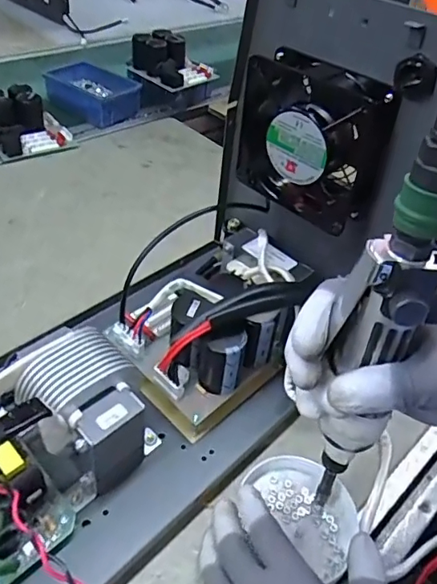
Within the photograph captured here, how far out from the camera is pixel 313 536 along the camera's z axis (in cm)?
38.4

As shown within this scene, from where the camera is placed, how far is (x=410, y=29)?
32.7 cm

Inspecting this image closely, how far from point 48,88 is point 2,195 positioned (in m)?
0.29

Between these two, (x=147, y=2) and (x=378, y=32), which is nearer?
(x=378, y=32)

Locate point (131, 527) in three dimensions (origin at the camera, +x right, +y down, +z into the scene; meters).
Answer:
(-0.060, 0.160, 0.374)

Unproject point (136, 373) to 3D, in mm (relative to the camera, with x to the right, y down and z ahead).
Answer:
(-58, 57, 376)

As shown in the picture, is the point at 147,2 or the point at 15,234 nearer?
the point at 15,234

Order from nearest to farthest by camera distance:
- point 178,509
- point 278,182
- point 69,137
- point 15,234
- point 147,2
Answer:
point 178,509
point 278,182
point 15,234
point 69,137
point 147,2

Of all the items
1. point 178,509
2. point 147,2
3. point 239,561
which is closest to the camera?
point 239,561

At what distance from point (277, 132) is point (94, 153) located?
16.25 inches

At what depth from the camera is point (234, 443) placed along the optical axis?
1.389 feet

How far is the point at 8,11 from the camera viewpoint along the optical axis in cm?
124.0

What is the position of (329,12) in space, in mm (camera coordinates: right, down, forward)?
(84, -210, 367)

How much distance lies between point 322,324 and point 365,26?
231 millimetres

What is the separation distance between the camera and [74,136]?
2.508ft

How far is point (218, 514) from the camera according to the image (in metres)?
0.36

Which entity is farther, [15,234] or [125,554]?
[15,234]

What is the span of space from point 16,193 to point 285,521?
19.60 inches

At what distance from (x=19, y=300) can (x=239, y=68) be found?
1.035ft

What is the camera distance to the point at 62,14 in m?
1.15

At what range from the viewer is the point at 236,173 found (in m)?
0.47

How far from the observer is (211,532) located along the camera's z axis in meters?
0.36
